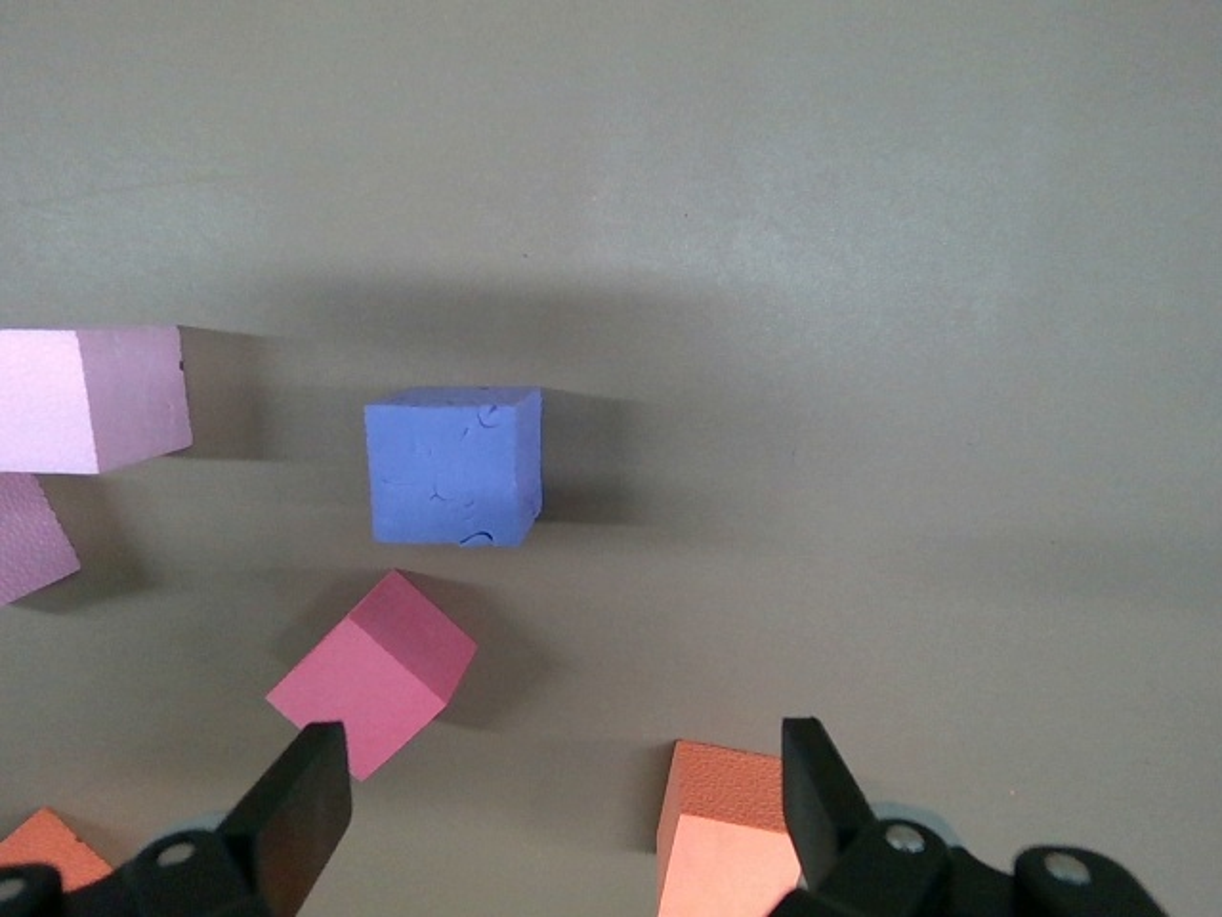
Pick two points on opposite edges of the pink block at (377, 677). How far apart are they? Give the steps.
Physical size ≈ 5.9 cm
Edges: (331, 631), (425, 725)
Size in the image = √((425 - 331)² + (725 - 631)²) = 133 px
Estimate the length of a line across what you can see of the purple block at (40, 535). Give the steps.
Physical size ≈ 5.3 cm
Edges: (40, 484), (40, 587)
Size in the image = 587 - 484 = 103 px
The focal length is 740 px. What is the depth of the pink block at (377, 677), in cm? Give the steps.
Distance = focal length × physical size / size in the image = 740 × 5.9 / 133 = 32.8 cm
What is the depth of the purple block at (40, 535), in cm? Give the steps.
Distance = focal length × physical size / size in the image = 740 × 5.3 / 103 = 38.1 cm
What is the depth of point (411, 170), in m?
0.331
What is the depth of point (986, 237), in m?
0.324
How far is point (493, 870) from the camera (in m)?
0.414
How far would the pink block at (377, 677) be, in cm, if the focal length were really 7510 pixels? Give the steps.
Distance = focal length × physical size / size in the image = 7510 × 5.9 / 133 = 333.2 cm
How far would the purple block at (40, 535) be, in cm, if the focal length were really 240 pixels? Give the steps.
Distance = focal length × physical size / size in the image = 240 × 5.3 / 103 = 12.3 cm
